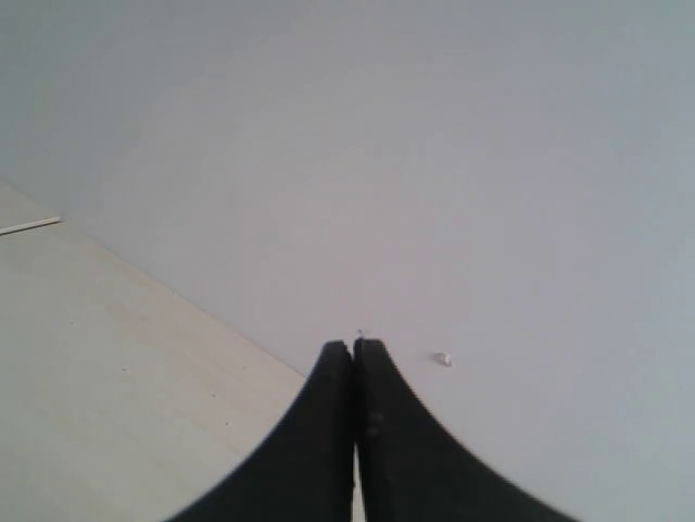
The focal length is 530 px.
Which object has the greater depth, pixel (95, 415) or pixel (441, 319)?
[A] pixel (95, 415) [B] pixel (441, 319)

B

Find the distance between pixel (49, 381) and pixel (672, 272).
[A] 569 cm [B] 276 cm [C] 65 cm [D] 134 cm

C

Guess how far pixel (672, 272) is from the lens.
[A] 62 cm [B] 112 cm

A

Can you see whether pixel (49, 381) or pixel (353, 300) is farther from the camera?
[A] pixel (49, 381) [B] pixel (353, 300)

B

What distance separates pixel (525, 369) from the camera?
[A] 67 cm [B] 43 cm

A

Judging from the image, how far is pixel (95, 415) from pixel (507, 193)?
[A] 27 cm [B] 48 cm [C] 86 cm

B

